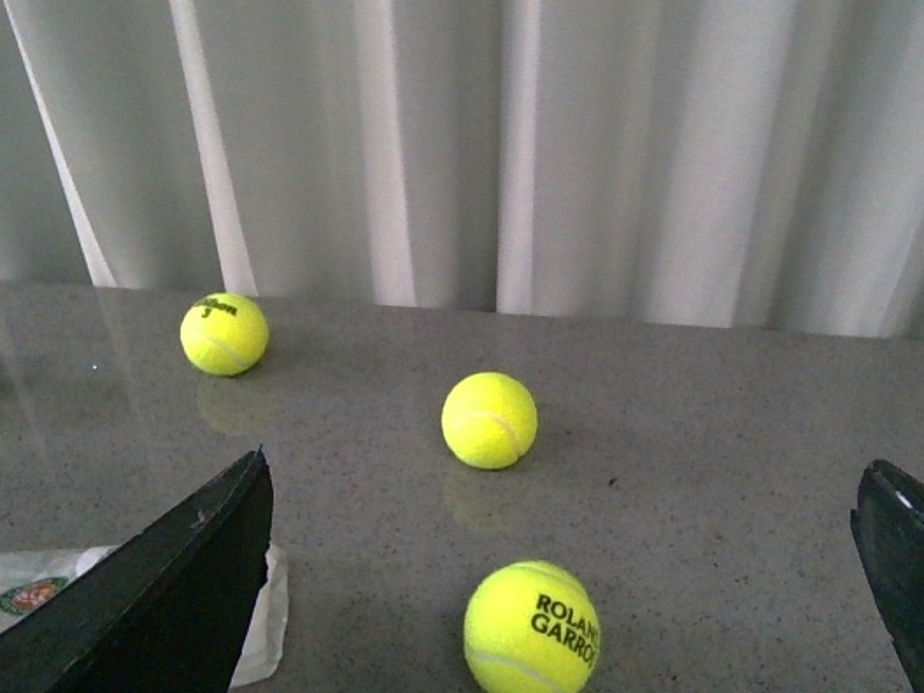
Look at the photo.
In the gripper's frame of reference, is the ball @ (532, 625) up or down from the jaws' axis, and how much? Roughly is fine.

down: 0.21 metres

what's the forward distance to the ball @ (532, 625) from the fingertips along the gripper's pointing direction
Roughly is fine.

0.13 metres

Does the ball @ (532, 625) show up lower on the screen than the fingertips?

yes

